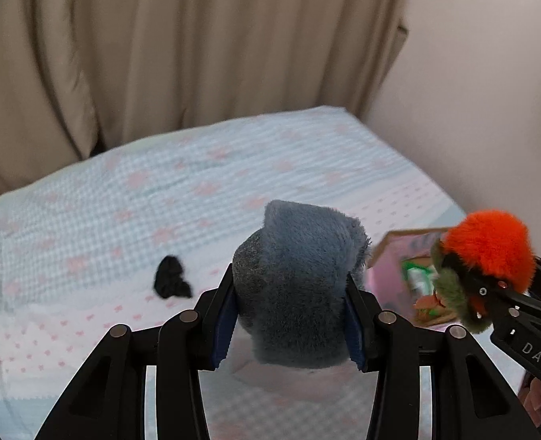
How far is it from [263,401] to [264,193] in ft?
1.325

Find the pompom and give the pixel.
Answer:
(488, 248)

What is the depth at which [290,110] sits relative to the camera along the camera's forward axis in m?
0.794

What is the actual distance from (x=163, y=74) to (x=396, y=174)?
706 millimetres

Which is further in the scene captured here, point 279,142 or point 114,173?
point 279,142

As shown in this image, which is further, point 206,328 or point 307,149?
point 307,149

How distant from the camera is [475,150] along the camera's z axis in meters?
0.576

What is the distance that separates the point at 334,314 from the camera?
9.6 cm

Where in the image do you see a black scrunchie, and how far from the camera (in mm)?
(171, 283), 364 mm

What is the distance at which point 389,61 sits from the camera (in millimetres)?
737

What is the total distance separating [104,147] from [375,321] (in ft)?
2.511

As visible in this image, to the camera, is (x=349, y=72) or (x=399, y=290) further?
(x=349, y=72)

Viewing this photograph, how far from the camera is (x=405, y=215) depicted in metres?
0.558

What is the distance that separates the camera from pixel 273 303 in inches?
3.91

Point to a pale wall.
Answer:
(508, 84)

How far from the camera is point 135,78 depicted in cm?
45.7

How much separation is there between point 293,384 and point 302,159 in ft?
1.663

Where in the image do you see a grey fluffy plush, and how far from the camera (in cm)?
[297, 283], 9.7 cm

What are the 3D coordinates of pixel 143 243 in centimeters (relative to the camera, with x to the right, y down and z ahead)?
(-23.4, 4.4, 40.9)

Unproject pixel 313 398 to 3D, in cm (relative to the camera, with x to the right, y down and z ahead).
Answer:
(5.8, 26.6, 29.2)

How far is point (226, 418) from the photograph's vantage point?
26.0 cm
